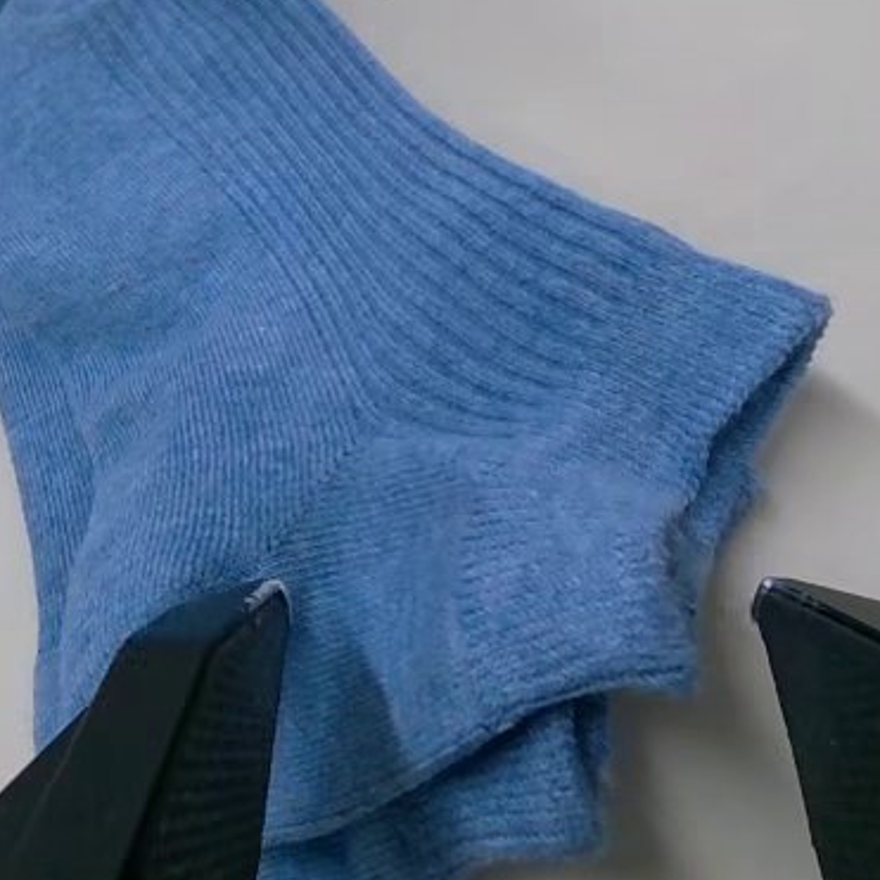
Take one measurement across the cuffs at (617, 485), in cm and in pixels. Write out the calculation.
Actual size ~ 2.8 cm
Endpoints: (511, 446), (729, 528)
Size in the image = sqrt((729 - 511)**2 + (528 - 446)**2) = 233 px
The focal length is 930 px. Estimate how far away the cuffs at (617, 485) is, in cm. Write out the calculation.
Depth = focal length * actual size / size in the image = 930 * 2.8 / 233 = 11.2 cm
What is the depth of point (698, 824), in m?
0.097
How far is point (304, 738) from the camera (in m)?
0.110
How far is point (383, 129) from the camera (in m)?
0.147
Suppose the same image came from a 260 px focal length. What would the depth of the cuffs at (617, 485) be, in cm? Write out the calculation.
Depth = focal length * actual size / size in the image = 260 * 2.8 / 233 = 3.1 cm
